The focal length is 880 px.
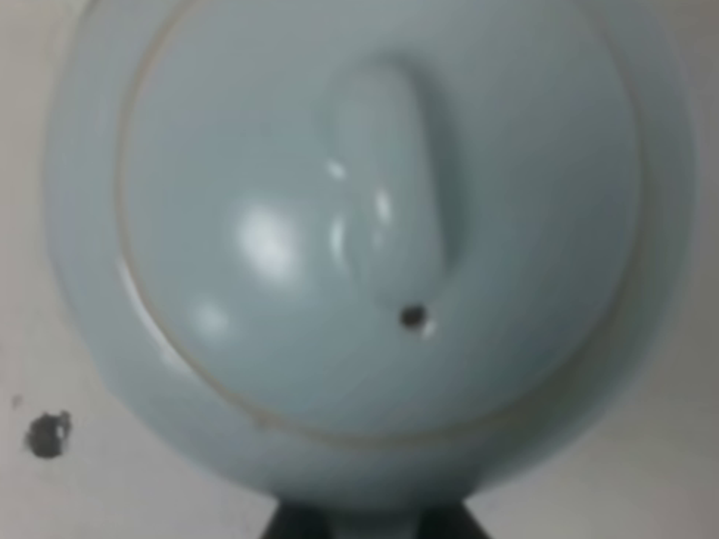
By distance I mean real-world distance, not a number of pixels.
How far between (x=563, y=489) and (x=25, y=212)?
0.14 meters

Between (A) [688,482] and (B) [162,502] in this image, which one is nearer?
(B) [162,502]

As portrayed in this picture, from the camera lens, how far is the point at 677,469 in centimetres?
22.9

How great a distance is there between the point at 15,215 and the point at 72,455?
56 mm

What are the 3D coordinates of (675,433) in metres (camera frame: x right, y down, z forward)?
(0.080, 0.042, 0.230)

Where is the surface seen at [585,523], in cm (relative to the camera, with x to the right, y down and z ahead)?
(5.6, 6.3, 22.4)

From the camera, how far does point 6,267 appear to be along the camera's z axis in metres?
0.20

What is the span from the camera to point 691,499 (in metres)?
0.12

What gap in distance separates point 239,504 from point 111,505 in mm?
29

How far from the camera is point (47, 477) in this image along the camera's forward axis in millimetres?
198

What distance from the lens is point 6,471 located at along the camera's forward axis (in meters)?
0.20

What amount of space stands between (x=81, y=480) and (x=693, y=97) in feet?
0.58

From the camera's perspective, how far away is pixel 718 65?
23.5cm

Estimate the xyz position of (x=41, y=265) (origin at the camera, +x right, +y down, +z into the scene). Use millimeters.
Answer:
(-72, -1, 199)

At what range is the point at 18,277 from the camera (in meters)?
0.20

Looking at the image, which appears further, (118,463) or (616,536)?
(616,536)

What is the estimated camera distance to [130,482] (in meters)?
0.20

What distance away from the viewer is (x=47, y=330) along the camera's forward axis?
7.84 inches

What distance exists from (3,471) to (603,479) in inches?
5.65

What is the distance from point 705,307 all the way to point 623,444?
4.1 cm

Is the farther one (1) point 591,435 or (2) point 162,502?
(1) point 591,435
